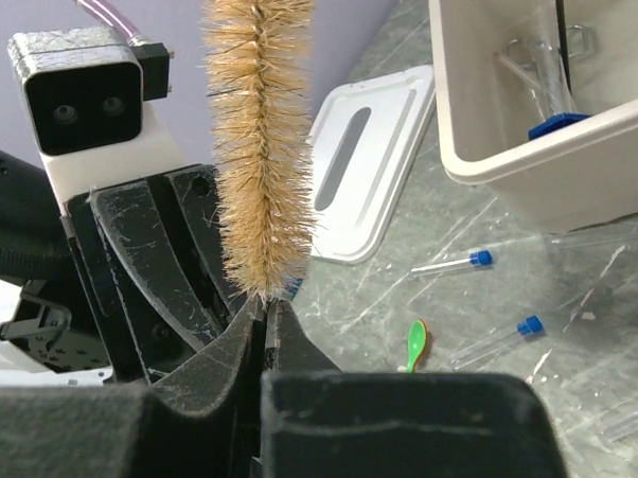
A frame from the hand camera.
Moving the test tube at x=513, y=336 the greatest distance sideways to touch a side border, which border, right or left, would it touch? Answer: left
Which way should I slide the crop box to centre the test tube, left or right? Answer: right
